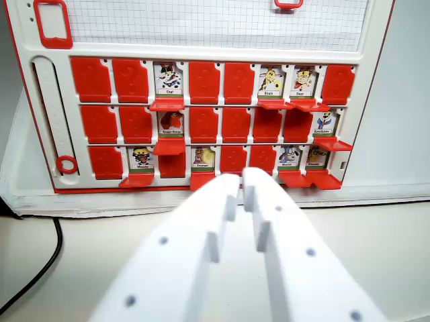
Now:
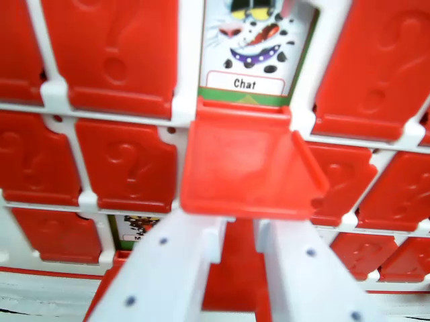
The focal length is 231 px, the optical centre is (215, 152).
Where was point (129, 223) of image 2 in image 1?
[134, 157]
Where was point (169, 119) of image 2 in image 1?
[147, 103]
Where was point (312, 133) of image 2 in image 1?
[191, 103]
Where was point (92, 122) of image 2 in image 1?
[124, 106]
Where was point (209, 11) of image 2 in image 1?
[155, 73]
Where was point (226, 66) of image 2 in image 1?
[163, 87]
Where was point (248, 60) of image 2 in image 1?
[169, 84]
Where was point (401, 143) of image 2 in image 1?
[219, 103]
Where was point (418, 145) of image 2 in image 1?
[225, 104]
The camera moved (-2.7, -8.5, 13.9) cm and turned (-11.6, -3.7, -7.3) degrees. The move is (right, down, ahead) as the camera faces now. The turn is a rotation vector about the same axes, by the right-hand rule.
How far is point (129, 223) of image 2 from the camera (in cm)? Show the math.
In image 1: (134, 157)
Lens distortion: small
Without the rotation = (134, 157) rotated by (11.6, 3.7, 7.3) degrees = (152, 101)
Parallax in y = 101 − 223 = -122 px
Pixels from centre = 101 − 152 = -51 px
Depth = (focal length × move down − pixels from centre × move ahead) ÷ parallax = (231 × (-8.5) − (-51) × 13.9) ÷ (-122) = (-1963.5 − (-708.9)) ÷ (-122) = -1254.6 ÷ (-122) = 10.3 cm
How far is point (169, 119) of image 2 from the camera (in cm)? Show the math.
In image 1: (147, 103)
Lens distortion: small
Without the rotation = (147, 103) rotated by (11.6, 3.7, 7.3) degrees = (169, 45)
Parallax in y = 45 − 119 = -74 px
Pixels from centre = 45 − 152 = -107 px
Depth = (focal length × move down − pixels from centre × move ahead) ÷ parallax = (231 × (-8.5) − (-107) × 13.9) ÷ (-74) = (-1963.5 − (-1487.3)) ÷ (-74) = -476.2 ÷ (-74) = 6.4 cm
